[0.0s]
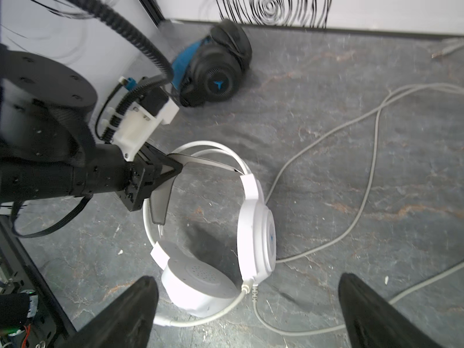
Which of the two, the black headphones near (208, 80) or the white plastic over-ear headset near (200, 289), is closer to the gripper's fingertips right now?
The white plastic over-ear headset
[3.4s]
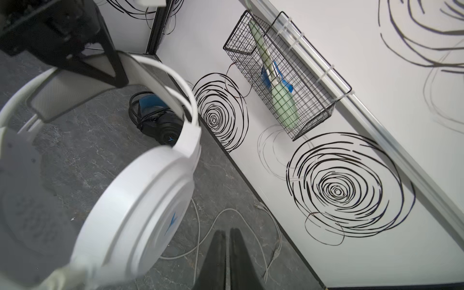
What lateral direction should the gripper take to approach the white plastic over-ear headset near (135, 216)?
Left
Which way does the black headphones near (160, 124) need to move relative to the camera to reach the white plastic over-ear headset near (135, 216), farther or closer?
Closer
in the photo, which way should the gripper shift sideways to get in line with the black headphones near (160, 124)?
Left
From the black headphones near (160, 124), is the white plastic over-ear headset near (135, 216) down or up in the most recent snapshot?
Down
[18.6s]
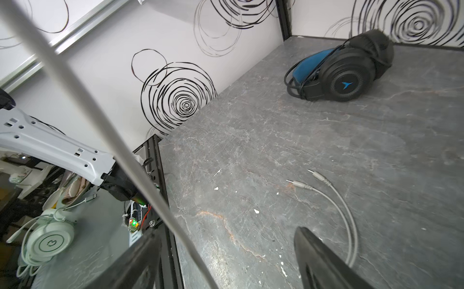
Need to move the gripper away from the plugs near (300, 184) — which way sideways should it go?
Left
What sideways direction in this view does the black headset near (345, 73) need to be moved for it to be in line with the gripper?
Left
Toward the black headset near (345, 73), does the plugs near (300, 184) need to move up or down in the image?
Up
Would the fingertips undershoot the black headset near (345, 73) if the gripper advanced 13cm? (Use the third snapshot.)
Yes
